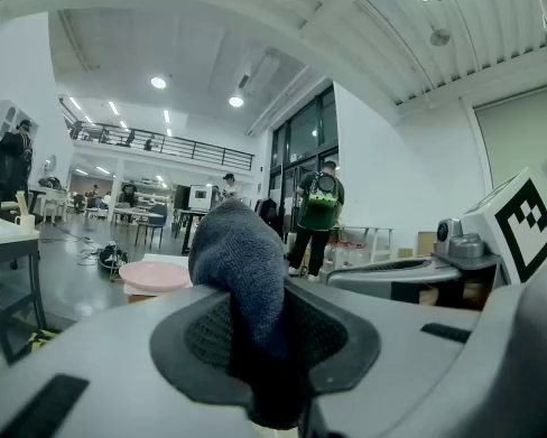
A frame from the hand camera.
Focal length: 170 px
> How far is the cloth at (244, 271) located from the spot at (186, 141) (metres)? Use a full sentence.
The spot at (186, 141) lies at a distance from the cloth at (244, 271) of about 6.73 m.
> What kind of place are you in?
I'm in a large, bright indoor workspace with white walls, tables and an upper level with a railing.
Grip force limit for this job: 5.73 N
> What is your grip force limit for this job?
5.73 N
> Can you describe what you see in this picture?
My gripper is holding a dark blue-grey fabric item in a big white-walled workspace, with a pink round basin, tables and several people in the background.
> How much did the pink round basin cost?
I can't tell from the photo.
